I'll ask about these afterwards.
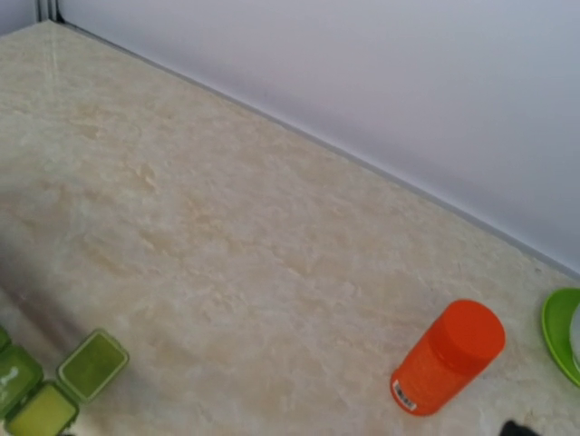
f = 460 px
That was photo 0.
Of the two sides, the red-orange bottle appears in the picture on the right.
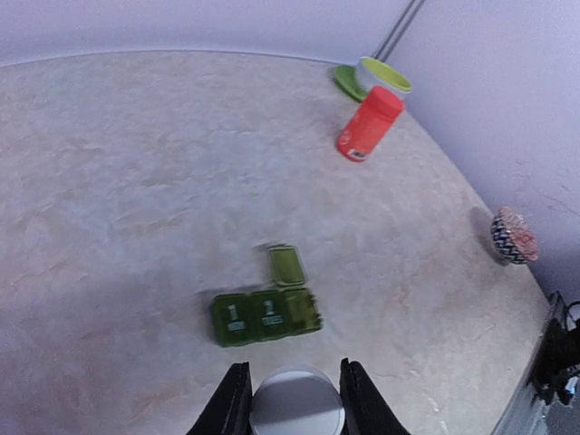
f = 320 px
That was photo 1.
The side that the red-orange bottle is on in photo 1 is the right.
